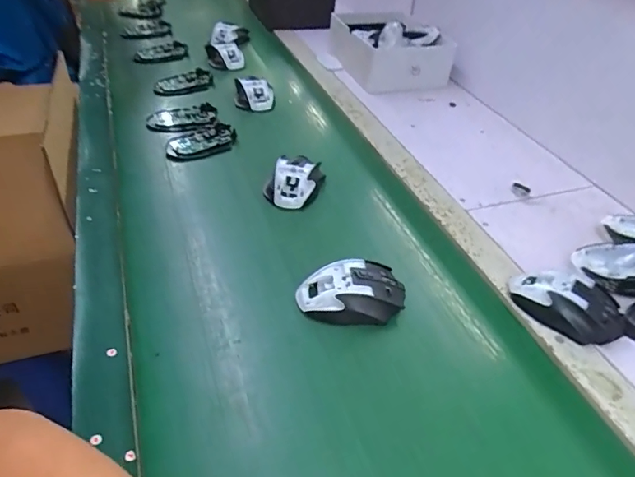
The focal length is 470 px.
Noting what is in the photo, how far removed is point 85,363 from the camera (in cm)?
44.1

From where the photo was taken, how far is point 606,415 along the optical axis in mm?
436

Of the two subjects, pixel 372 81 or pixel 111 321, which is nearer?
pixel 111 321

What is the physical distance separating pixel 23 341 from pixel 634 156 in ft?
4.103

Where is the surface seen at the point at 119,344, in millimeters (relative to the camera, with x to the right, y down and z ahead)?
(-193, 103, 458)

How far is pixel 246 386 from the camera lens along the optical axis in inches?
17.08

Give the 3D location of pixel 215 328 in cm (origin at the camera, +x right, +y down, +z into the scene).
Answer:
(-10.3, 9.1, 47.5)

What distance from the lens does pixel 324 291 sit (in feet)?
1.631

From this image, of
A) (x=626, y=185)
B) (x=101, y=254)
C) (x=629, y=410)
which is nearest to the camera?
(x=629, y=410)

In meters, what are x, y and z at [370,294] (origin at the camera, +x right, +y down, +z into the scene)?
(0.056, 0.060, 0.496)

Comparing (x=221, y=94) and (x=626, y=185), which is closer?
(x=221, y=94)

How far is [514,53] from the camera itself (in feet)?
3.252

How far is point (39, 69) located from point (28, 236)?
1.773 feet

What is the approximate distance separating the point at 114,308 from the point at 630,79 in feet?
3.542

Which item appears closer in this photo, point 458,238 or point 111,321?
point 111,321

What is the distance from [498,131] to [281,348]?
622mm

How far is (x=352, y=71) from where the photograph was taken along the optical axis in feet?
3.331

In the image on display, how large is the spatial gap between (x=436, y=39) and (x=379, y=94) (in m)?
0.169

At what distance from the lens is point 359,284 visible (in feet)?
1.627

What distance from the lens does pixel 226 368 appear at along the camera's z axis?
44.6cm

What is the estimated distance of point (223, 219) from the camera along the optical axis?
2.033ft

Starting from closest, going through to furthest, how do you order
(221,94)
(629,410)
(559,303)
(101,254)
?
(629,410) → (559,303) → (101,254) → (221,94)

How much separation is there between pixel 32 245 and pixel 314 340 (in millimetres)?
432
